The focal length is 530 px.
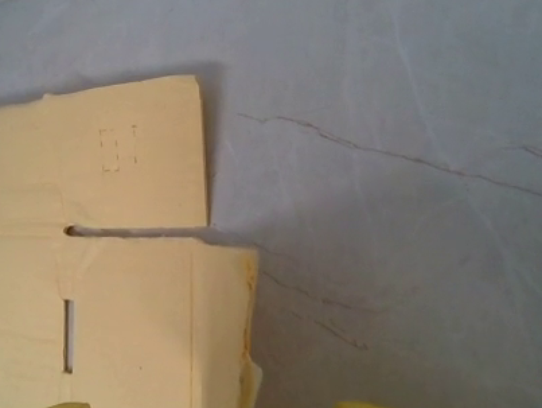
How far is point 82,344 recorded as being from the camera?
0.135 metres

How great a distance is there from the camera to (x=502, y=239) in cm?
9.5

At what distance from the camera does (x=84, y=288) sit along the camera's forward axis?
136 mm

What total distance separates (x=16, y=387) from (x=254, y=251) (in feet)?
0.292

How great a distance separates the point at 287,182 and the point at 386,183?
0.067ft

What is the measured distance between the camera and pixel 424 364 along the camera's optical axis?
0.099m

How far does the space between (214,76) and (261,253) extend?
0.139 feet

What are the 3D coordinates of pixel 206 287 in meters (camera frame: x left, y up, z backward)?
(0.015, -0.019, -0.119)

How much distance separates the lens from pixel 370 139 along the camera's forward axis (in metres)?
0.106

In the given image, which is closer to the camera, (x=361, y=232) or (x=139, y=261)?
(x=361, y=232)

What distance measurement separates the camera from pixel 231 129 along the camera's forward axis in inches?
4.71

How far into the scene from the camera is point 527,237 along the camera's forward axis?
0.093 metres

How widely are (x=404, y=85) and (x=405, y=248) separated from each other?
30mm

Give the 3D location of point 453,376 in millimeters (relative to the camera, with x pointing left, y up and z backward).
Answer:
(-32, -31, -96)

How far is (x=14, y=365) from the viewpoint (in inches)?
5.75

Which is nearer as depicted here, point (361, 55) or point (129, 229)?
point (361, 55)

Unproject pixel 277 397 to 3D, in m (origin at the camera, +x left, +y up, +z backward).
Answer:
(-0.001, -0.041, -0.110)

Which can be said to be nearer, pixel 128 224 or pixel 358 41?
pixel 358 41

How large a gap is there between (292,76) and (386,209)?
1.36 inches

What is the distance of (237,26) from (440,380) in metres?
0.084

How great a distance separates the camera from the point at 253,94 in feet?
0.386
